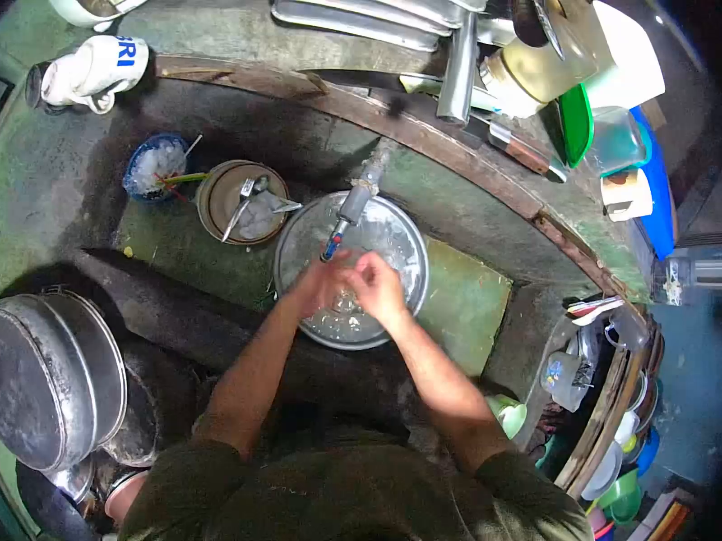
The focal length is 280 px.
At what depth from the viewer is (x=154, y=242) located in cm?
68.6

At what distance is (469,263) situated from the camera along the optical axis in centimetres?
94.5

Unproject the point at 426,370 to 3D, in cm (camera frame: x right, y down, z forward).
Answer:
(10.3, 15.3, 40.2)

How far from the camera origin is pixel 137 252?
2.261 ft

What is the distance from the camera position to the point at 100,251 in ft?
1.83

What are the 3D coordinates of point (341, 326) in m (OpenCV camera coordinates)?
(-0.046, 0.136, 0.660)

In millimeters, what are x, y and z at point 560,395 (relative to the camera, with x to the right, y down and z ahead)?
(618, 359, 614)

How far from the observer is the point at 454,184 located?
19.59 inches

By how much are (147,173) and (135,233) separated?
20.9cm

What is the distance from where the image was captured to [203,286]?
29.09 inches

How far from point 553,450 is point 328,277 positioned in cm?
165.8

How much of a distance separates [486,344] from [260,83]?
1.06 m

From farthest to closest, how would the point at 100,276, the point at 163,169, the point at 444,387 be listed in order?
the point at 163,169 > the point at 100,276 > the point at 444,387

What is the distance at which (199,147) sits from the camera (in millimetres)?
859

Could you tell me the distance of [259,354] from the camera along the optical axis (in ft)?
1.27

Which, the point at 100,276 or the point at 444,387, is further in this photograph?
the point at 100,276

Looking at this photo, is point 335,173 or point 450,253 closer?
point 335,173

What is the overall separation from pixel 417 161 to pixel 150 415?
27.20 inches

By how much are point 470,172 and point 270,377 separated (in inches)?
17.45

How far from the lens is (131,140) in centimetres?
51.8

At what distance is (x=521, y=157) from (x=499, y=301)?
2.658ft

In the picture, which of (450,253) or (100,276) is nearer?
(100,276)

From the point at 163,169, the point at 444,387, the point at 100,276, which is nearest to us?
the point at 444,387
